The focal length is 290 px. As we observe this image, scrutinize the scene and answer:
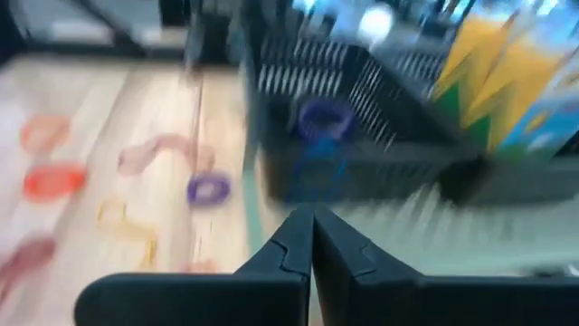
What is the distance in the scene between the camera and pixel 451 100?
0.183m

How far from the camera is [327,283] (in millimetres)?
78

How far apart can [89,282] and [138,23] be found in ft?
3.015

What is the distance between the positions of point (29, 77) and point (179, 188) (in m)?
0.384

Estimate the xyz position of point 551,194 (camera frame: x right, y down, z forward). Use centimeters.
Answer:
(16.2, 1.8, 17.8)

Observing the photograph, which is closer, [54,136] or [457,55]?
[457,55]

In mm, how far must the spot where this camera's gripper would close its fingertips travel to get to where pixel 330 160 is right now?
31

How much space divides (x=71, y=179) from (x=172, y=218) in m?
0.140

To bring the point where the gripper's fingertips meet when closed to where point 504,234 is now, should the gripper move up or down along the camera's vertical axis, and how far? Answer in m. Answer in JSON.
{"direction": "down", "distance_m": 0.024}

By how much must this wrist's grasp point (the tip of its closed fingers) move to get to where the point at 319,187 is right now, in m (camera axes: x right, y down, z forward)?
(0.006, -0.006, 0.042)

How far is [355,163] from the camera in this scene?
13.5 centimetres

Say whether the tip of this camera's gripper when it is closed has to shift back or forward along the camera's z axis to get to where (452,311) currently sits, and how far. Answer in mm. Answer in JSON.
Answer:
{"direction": "back", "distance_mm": 74}

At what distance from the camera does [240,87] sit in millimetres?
568

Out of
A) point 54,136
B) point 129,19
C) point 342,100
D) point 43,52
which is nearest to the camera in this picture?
point 342,100

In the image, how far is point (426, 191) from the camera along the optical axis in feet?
0.637

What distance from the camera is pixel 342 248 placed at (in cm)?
7.0

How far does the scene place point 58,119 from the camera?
0.429 m

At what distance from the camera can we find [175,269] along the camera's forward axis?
289 mm

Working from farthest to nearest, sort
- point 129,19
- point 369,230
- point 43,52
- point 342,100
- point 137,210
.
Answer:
point 129,19
point 43,52
point 137,210
point 342,100
point 369,230

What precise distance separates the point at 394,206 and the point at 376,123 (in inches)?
2.79

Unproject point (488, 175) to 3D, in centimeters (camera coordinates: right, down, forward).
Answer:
(10.6, 0.6, 15.2)

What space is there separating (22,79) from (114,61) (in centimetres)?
15.0

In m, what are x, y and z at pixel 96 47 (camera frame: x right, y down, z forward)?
(-0.380, -0.233, 0.579)

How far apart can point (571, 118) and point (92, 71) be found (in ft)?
2.175

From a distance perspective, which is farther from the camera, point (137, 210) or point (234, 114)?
point (234, 114)

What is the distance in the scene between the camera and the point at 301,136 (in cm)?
21.6

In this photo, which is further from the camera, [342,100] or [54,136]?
[54,136]
